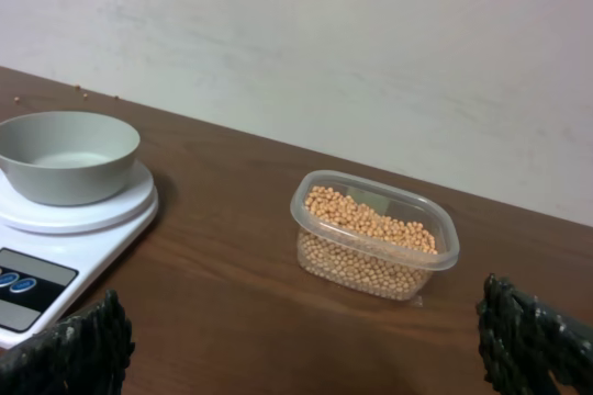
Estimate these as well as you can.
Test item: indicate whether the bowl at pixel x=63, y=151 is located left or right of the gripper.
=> left
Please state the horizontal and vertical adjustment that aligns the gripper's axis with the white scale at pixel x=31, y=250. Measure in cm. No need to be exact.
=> 21cm to the left; 8cm down
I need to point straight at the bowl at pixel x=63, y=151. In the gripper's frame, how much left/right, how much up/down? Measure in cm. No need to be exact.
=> 24cm to the left; 4cm down
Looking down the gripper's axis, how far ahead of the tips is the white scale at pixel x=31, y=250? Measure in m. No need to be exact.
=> 0.16m
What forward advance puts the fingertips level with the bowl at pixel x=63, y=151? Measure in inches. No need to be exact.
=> 11in
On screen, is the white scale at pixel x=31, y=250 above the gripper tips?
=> yes
